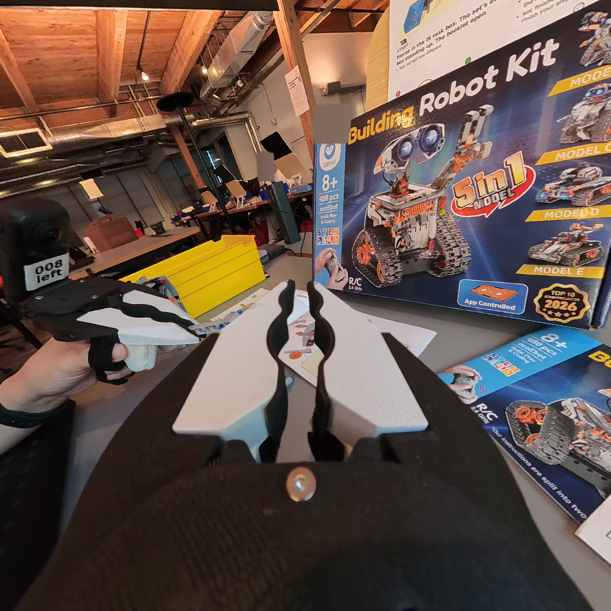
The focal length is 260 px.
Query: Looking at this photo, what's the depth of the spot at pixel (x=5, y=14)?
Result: 303.5 cm
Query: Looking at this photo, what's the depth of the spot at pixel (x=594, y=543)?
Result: 11.9 cm
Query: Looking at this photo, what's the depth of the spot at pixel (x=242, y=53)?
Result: 395.3 cm
